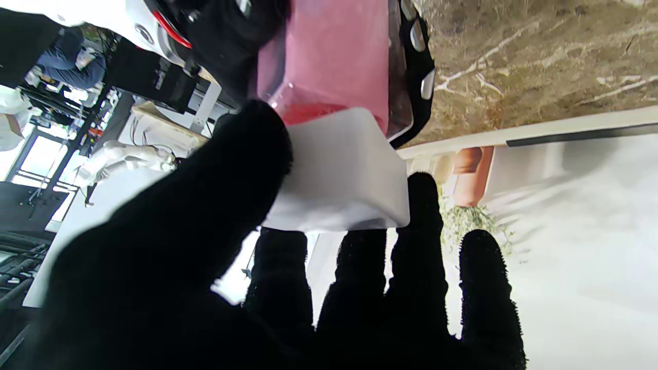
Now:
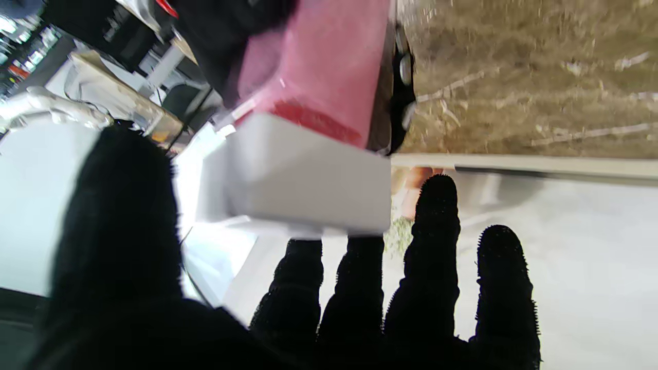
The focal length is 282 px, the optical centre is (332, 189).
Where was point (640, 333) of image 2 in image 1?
out of view
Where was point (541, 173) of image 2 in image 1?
[613, 132]
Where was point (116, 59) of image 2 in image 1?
[167, 104]
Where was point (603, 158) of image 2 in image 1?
out of view
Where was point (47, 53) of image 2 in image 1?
[114, 111]
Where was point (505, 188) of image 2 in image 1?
[570, 156]
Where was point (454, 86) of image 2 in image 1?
[489, 54]
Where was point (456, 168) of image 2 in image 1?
[509, 143]
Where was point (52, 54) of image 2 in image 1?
[118, 111]
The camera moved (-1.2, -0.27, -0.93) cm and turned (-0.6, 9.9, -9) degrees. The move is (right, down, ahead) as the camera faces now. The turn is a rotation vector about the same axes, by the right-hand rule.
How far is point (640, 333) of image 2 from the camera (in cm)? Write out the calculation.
Same point in image 1: out of view, so can't triangulate
Depth: about 39.3 cm
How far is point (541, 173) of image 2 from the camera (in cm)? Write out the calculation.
Same point in image 1: (613, 132)
Lens distortion: small
With the camera's turn undone = (613, 132) rotated by (0.6, -9.9, 9) degrees = (534, 172)
Parallax in x = 534 - 541 = -7 px, too small to triangulate
Depth: about 58.1 cm
